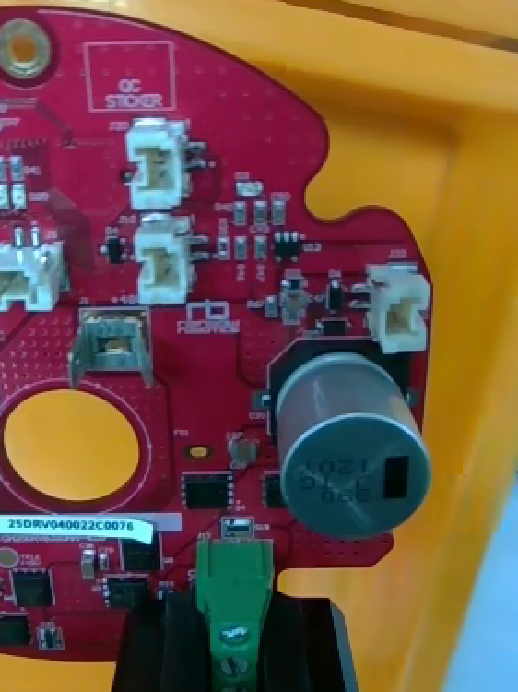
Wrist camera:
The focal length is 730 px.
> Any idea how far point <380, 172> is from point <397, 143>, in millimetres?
approximately 11 mm
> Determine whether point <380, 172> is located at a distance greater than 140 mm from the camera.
yes
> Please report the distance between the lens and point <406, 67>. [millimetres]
approximately 178 mm
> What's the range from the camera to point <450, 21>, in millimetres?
approximately 175 mm
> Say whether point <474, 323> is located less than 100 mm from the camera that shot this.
no
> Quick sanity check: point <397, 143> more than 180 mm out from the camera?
yes
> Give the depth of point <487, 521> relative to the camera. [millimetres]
approximately 231 mm
